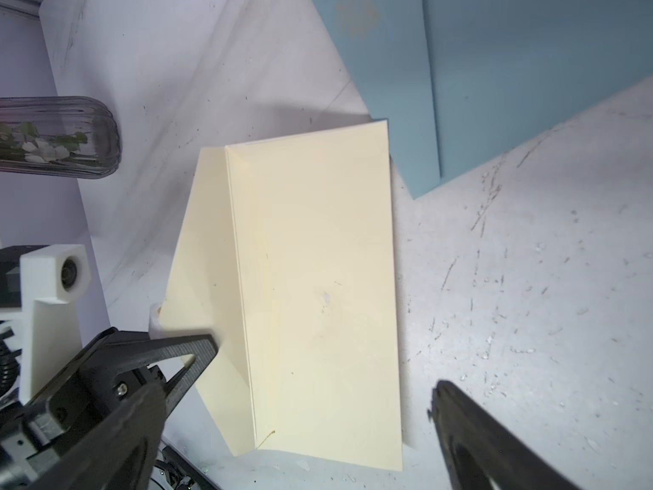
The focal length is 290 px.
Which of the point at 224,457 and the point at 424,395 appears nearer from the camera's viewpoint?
the point at 424,395

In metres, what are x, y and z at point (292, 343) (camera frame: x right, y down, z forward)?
(-0.029, 0.075, 0.234)

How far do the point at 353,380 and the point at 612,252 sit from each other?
0.164 meters

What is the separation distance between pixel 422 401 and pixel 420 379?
1.5cm

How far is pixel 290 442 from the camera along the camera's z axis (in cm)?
26.3

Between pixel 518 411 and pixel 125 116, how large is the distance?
46.8 centimetres

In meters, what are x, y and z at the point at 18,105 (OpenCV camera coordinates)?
(-0.354, -0.149, 0.283)

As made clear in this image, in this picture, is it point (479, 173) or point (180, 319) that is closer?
point (479, 173)

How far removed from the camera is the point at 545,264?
0.511 ft

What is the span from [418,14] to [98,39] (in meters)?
0.417

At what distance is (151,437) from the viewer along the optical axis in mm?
85

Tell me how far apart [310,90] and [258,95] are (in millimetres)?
51

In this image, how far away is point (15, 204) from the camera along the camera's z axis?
428 millimetres

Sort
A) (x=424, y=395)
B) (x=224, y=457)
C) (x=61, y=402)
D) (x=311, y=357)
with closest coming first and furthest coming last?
(x=61, y=402) < (x=424, y=395) < (x=311, y=357) < (x=224, y=457)

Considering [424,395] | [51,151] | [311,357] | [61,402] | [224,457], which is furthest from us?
[224,457]

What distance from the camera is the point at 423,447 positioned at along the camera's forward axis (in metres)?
0.214

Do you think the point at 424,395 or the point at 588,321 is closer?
the point at 588,321

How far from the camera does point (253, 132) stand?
9.12 inches

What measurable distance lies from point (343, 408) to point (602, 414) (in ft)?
0.494

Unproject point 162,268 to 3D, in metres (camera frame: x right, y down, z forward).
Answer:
(-0.223, 0.029, 0.364)

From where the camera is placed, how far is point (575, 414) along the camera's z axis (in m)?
0.164

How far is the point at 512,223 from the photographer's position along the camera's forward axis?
0.158m

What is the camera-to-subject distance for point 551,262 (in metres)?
0.154
